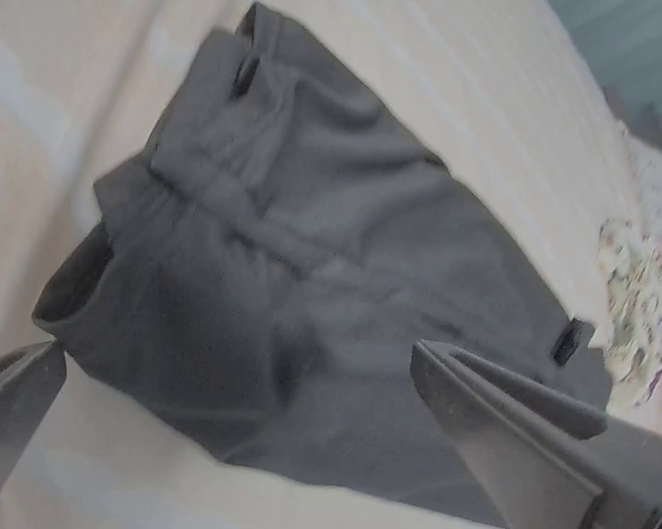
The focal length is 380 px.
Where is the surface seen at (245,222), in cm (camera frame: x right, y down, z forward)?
(-3.0, -1.4, 13.0)

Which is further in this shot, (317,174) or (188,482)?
(317,174)

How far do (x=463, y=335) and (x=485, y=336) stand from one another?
0.095ft

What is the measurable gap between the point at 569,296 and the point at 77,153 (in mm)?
511

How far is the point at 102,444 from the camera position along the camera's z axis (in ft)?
0.36

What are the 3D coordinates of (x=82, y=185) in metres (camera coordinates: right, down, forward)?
(-0.084, -0.024, 0.109)

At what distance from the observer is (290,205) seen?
0.15 m

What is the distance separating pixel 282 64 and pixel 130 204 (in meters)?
0.10

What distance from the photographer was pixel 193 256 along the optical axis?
119 mm

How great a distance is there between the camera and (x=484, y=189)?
31.8 cm

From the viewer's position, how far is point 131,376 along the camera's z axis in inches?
4.34

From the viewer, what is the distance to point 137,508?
11.6cm

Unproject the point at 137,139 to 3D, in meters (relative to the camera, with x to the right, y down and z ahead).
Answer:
(-0.071, -0.045, 0.123)

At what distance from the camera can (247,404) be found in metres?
0.13

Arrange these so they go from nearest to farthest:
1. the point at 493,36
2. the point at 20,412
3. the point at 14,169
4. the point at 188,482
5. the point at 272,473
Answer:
the point at 20,412 < the point at 14,169 < the point at 188,482 < the point at 272,473 < the point at 493,36

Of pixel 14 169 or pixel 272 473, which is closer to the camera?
pixel 14 169

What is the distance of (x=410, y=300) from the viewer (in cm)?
19.8

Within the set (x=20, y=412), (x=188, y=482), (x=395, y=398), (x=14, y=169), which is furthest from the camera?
(x=395, y=398)

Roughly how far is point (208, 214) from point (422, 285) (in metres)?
0.12

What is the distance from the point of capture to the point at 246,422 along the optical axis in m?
0.14

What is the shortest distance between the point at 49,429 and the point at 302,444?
95 mm

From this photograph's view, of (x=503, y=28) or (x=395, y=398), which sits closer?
(x=395, y=398)

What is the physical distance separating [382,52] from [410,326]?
187mm
